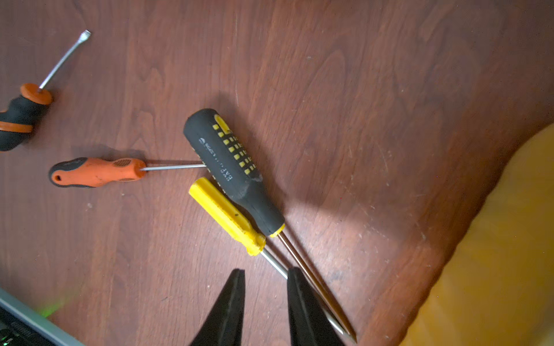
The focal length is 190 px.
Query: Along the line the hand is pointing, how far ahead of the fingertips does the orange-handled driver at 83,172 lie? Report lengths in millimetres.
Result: 80 millimetres
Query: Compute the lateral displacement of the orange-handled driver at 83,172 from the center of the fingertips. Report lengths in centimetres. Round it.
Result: left by 15 centimetres
